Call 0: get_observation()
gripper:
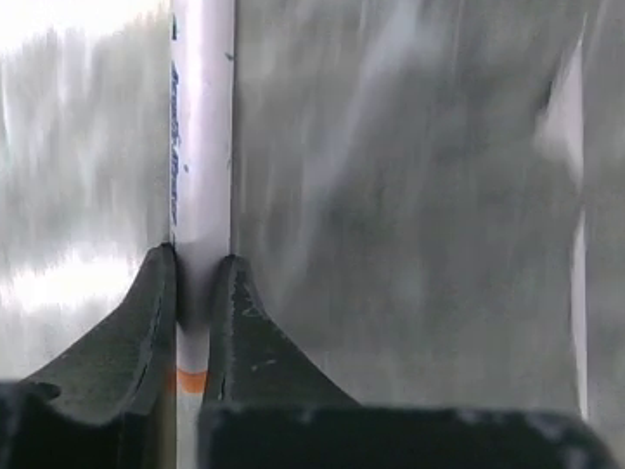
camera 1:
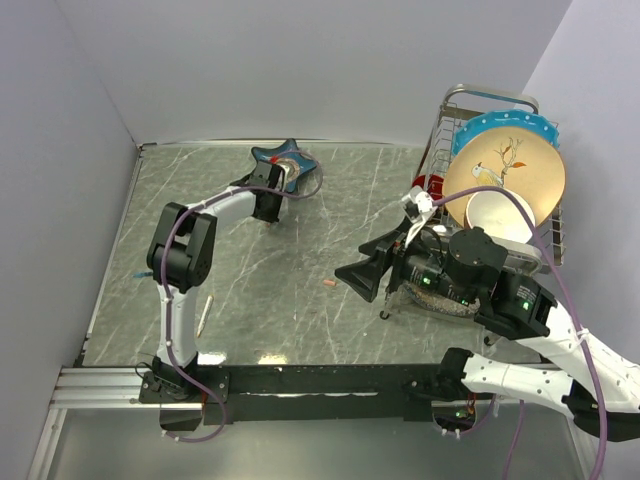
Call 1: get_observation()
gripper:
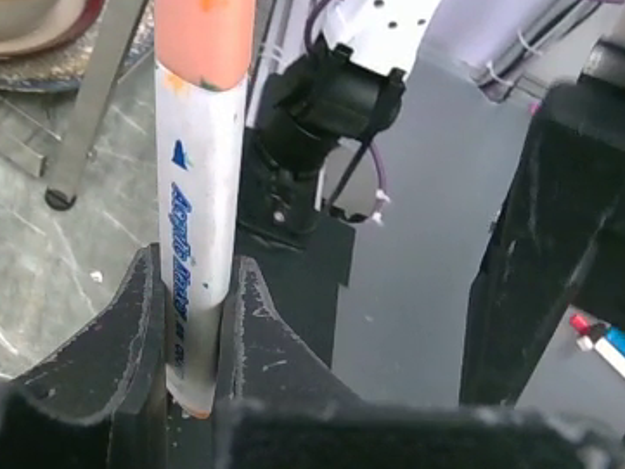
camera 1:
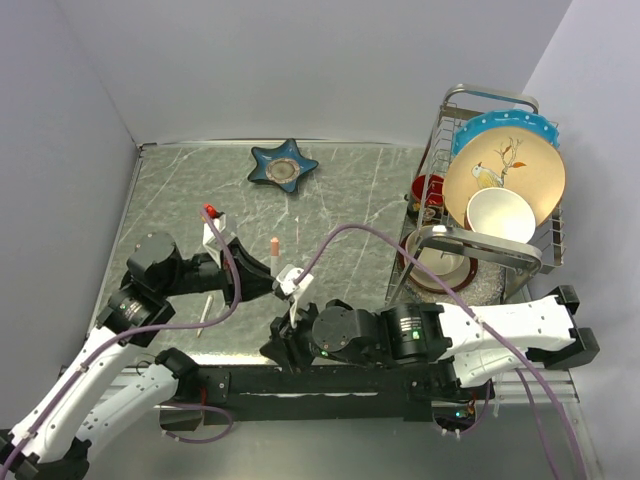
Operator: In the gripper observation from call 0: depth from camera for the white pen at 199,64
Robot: 12.7 cm
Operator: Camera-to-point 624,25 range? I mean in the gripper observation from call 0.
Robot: 14.0 cm
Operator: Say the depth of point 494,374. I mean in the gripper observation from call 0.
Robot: 16.5 cm
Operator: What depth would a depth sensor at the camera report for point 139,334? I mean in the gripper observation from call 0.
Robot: 9.5 cm
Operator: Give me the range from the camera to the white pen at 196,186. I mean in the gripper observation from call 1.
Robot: 10.1 cm
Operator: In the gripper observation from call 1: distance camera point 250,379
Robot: 8.1 cm
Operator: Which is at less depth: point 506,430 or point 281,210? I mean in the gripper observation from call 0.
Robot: point 506,430
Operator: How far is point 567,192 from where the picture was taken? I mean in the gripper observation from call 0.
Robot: 15.1 cm
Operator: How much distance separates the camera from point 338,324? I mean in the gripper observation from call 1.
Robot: 56.4 cm
